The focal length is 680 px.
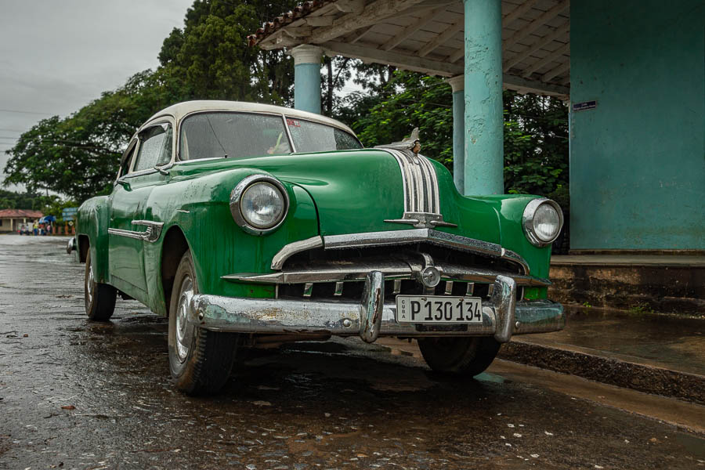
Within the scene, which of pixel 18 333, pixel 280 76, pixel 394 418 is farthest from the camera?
pixel 280 76

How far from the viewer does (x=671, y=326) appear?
546 cm

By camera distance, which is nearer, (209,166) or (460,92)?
(209,166)

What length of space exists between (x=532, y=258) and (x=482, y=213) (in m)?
0.38

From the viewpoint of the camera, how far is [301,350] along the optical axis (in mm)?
4879

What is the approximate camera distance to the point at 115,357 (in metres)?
4.38

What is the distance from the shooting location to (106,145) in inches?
1364

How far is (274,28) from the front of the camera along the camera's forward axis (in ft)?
32.4

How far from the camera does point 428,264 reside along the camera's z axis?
320cm

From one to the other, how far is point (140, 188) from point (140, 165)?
71cm

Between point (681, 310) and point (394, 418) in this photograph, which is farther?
point (681, 310)

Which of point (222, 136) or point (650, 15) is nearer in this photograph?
point (222, 136)

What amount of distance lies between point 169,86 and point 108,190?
550 centimetres

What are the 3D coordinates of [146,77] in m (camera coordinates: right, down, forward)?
(-10.41, -7.92, 34.19)

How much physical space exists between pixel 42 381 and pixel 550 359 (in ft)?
10.2

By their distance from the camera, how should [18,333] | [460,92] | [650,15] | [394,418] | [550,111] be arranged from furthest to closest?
1. [550,111]
2. [460,92]
3. [650,15]
4. [18,333]
5. [394,418]

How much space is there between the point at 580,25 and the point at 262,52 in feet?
62.3

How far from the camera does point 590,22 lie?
8.96m

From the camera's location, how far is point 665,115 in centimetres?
806

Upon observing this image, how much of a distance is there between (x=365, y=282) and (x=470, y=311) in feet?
1.82

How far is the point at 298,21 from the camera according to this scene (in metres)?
9.55

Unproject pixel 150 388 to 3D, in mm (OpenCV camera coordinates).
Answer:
(-1065, 808, 3576)

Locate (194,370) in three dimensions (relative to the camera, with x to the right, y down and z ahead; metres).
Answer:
(-0.75, 0.64, 3.23)
